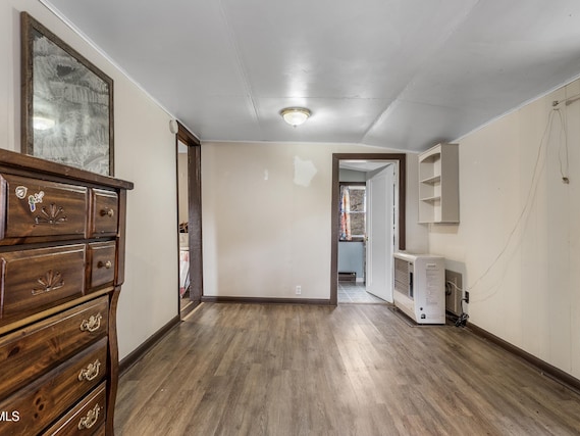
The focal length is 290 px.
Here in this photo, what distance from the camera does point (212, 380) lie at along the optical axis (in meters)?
2.07

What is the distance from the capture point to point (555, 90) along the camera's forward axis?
2.12 meters

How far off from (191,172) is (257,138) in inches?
39.9

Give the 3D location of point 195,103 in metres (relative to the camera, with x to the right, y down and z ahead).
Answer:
(-0.90, -1.08, 2.72)

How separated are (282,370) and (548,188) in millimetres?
2484

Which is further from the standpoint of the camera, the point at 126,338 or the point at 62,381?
the point at 126,338

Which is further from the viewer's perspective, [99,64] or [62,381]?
[99,64]

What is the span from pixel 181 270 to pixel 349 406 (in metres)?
3.53

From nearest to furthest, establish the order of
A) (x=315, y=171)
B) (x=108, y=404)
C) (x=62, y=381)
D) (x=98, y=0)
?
(x=62, y=381)
(x=108, y=404)
(x=98, y=0)
(x=315, y=171)

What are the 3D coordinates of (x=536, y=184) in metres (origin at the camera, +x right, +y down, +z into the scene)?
(2.00, -0.27, 2.30)

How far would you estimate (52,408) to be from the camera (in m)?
0.87

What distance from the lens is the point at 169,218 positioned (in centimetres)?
298

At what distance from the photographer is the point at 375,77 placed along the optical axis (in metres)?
2.12

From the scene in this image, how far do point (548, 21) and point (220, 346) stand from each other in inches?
124

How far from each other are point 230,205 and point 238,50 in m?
2.40

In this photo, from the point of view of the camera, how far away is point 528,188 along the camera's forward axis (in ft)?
7.80

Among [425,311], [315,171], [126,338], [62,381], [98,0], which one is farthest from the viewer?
[315,171]

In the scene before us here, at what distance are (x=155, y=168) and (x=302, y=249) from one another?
215cm

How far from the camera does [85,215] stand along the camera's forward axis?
39.0 inches

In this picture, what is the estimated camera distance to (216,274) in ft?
13.1

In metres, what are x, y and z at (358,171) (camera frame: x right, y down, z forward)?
(1.39, -0.95, 5.77)

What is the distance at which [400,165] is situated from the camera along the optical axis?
13.1 feet

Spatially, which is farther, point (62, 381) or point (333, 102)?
point (333, 102)
